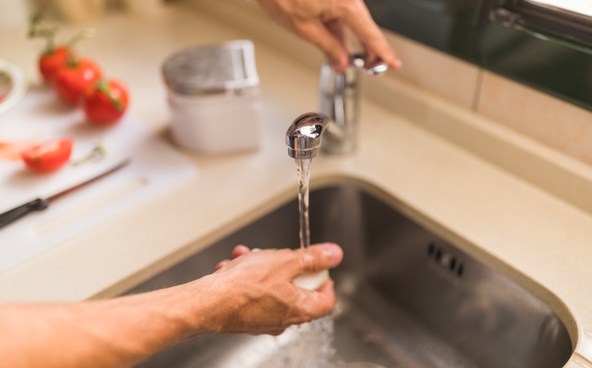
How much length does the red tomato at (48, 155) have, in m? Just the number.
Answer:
0.062
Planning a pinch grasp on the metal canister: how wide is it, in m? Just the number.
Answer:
0.140
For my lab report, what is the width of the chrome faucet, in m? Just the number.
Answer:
0.056
